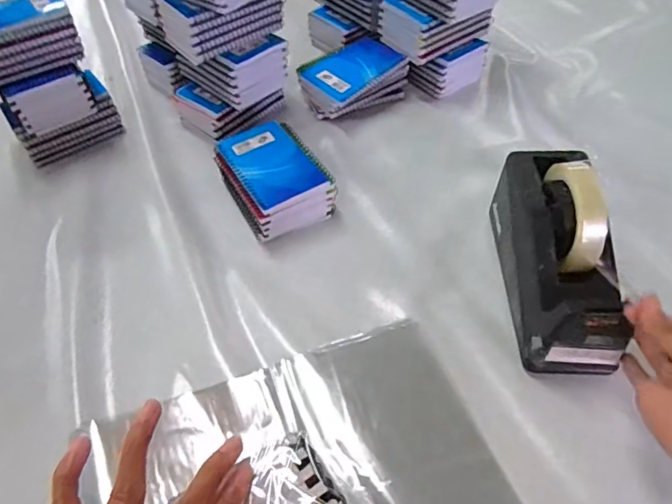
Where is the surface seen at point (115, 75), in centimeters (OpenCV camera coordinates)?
(-36.0, -28.7, 78.4)

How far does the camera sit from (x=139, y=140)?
0.679 meters

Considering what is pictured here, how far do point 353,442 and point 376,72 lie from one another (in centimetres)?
48.4

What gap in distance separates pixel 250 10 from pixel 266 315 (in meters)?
0.367

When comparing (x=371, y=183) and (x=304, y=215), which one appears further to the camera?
(x=371, y=183)

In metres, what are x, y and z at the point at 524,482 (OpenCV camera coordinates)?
(0.147, 0.181, 0.400)

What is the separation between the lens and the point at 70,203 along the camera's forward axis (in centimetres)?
60.0

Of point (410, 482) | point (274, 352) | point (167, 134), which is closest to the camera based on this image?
point (410, 482)

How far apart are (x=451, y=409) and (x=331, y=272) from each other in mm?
177

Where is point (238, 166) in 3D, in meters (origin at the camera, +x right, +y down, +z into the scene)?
(-0.112, -0.098, 0.562)

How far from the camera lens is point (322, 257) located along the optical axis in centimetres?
54.2

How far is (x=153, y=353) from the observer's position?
464 mm

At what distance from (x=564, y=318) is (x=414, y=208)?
0.231m

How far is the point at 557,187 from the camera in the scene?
0.462 meters

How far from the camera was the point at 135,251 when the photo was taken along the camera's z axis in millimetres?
540

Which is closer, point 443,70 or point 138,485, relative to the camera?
point 138,485

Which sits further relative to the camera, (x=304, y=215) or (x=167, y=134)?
(x=167, y=134)

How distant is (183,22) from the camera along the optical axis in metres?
0.565

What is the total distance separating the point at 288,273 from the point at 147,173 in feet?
0.846

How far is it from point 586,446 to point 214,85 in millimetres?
557

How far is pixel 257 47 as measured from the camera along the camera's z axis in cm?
63.0

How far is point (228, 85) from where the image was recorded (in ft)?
2.017

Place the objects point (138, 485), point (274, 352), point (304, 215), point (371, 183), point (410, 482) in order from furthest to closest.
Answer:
point (371, 183) → point (304, 215) → point (274, 352) → point (410, 482) → point (138, 485)
